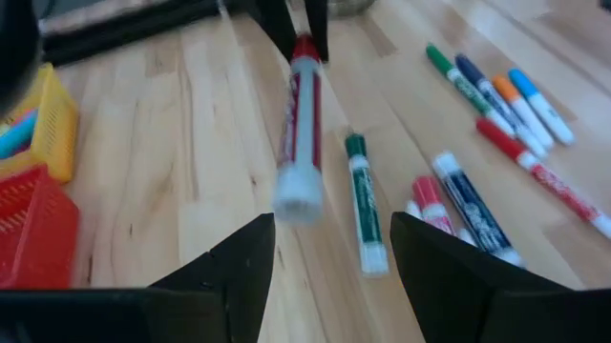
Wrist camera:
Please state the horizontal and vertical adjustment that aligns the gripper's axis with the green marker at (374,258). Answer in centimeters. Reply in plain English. To center the green marker at (374,258) on the tool axis, the gripper moves 3.4 centimeters to the right and 6.8 centimeters down.
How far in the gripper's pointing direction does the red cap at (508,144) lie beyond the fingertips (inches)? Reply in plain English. Depth-wise, along the approach, the red cap at (508,144) lies in front of the fingers by 5.6 inches.
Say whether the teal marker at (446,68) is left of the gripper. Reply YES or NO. NO
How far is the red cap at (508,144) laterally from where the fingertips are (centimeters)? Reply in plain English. The side offset from the fingertips to the red cap at (508,144) works out to 15.0 centimeters to the right.
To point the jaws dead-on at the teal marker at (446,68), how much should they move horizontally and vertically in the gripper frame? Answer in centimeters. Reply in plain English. In gripper coordinates, pointing the fingers straight at the teal marker at (446,68) calls for a shift of 12.7 centimeters to the right and 5.1 centimeters up.
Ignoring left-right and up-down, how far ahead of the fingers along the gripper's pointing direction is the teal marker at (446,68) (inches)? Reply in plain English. The teal marker at (446,68) lies ahead of the gripper tips, along the gripper axis, by 8.9 inches.
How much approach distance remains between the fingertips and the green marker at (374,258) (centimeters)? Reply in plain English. Along where the gripper points, the separation between its tips and the green marker at (374,258) is 7.8 centimeters.
